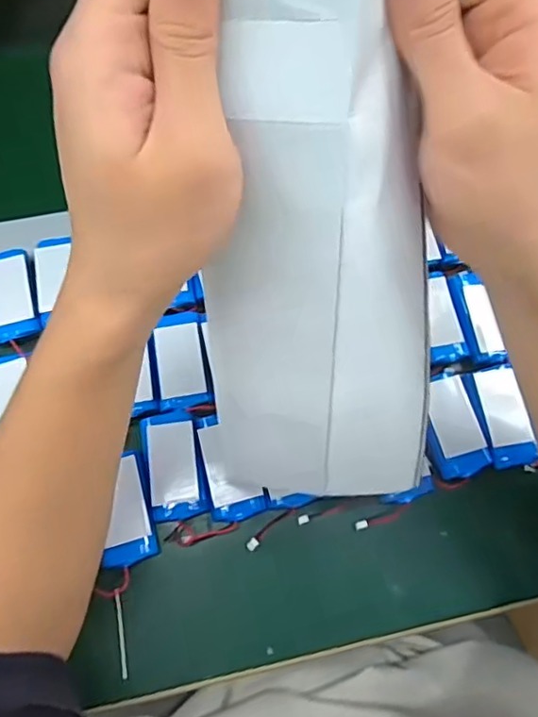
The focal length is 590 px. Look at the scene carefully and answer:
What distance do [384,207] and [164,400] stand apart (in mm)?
238

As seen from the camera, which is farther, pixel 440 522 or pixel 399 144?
pixel 440 522

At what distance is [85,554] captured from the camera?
0.980 ft

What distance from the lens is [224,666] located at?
0.384 meters

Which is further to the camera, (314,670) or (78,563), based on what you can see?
(314,670)

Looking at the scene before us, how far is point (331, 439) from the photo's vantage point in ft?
0.978

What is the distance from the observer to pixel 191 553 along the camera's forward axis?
396 millimetres

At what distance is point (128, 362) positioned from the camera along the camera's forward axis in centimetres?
23.5

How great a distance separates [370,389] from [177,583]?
0.201 metres

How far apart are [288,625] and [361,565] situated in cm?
5.9

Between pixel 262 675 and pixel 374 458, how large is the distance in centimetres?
28.1

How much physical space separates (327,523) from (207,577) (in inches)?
3.30

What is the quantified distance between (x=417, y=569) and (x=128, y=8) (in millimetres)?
368

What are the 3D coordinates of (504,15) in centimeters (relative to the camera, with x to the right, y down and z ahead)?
(7.7, -11.2, 18.4)

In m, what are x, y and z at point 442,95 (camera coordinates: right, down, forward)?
(0.056, -0.086, 0.187)

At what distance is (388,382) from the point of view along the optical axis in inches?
10.90

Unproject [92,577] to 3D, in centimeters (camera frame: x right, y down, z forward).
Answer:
(-9.2, 11.2, 32.1)

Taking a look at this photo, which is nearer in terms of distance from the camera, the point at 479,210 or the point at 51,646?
the point at 479,210

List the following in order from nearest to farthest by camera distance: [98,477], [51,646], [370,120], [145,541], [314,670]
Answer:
1. [370,120]
2. [98,477]
3. [51,646]
4. [145,541]
5. [314,670]

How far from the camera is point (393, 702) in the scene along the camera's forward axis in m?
0.458

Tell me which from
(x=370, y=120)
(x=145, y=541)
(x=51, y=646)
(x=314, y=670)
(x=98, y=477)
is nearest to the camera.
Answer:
(x=370, y=120)

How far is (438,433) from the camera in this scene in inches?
16.03

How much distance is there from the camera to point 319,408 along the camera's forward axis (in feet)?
0.927
